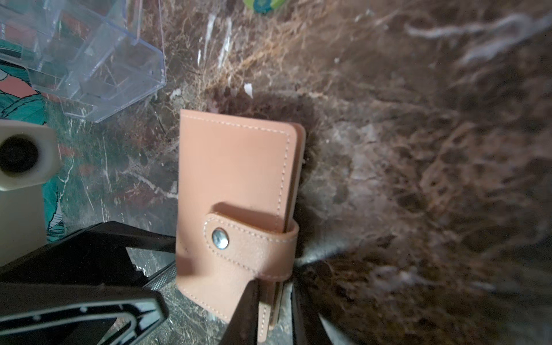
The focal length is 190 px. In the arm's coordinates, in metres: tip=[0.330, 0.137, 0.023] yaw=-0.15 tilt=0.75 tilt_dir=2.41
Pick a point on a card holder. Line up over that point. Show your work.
Card holder: at (240, 156)
Spot straight below the gripper: (271, 290)
Offset right in the image ≈ -0.008 m
Offset up in the image ≈ 0.060 m
Image right, in the arm's axes = (cos(yaw), sin(yaw)) = (cos(-0.15), sin(-0.15)) = (0.989, -0.149)
Image up, in the arm's axes = (-sin(yaw), cos(yaw)) = (0.149, 0.989)
Move = offset right * image right + offset up * image up = -0.008 * (0.989, -0.149) + 0.060 * (0.149, 0.989) = (0.001, 0.061) m
Target = tip + move = (0.330, 0.137) + (0.001, 0.061) = (0.331, 0.198) m
Length of the move = sqrt(0.001^2 + 0.061^2) = 0.061 m
Lined up already (within 0.02 m)? 0.061 >= 0.02, so no
